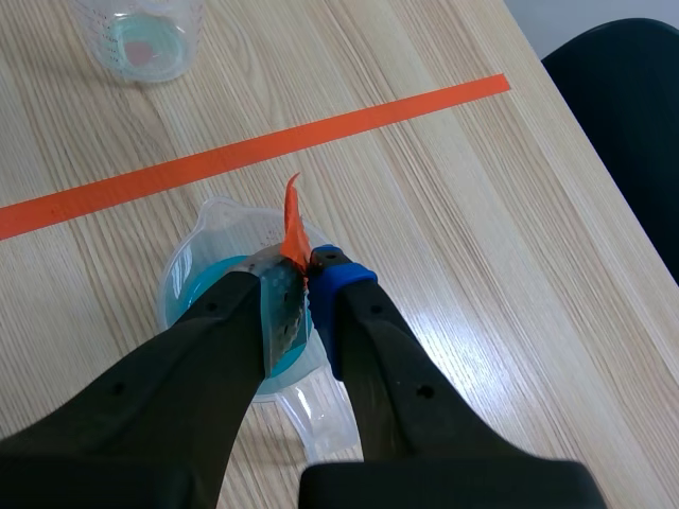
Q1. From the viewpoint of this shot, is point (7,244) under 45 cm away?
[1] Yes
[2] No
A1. [1]

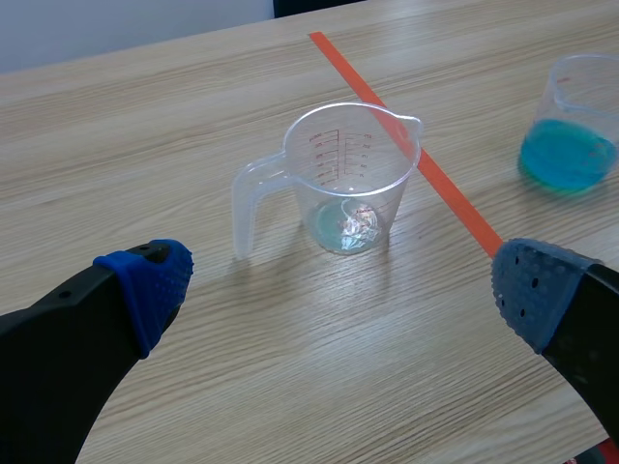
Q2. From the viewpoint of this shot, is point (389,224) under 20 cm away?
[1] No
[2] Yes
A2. [1]

